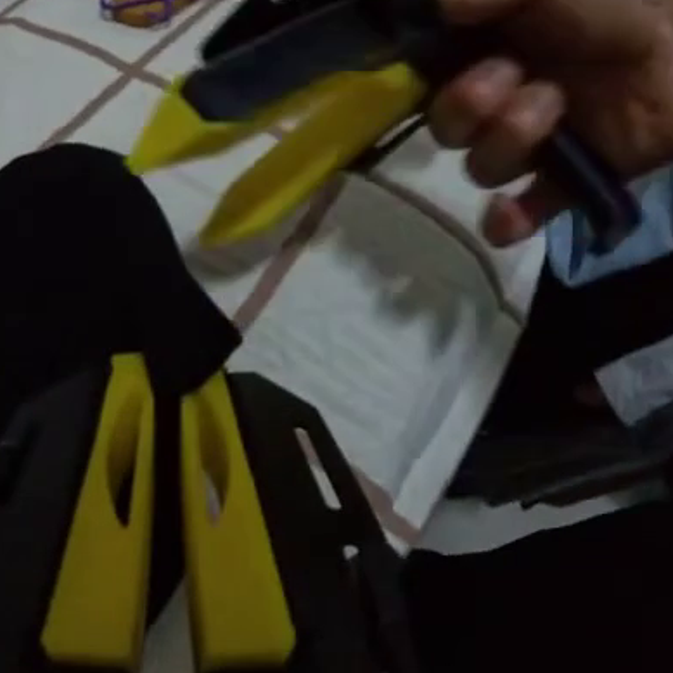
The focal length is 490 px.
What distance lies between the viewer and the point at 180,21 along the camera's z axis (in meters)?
0.455

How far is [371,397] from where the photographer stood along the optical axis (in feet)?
1.128

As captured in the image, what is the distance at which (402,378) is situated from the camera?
1.175 feet

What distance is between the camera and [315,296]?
36.0cm

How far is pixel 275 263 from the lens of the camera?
0.358 m

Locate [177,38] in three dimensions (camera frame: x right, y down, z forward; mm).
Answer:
(-143, -320, 444)

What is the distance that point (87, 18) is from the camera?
433 mm

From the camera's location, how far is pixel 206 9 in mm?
471

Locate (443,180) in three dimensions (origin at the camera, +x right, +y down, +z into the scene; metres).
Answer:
(0.101, -0.135, 0.430)

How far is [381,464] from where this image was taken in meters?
0.330

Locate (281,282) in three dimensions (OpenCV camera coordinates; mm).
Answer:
(-39, -39, 354)

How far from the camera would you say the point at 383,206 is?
1.317 ft
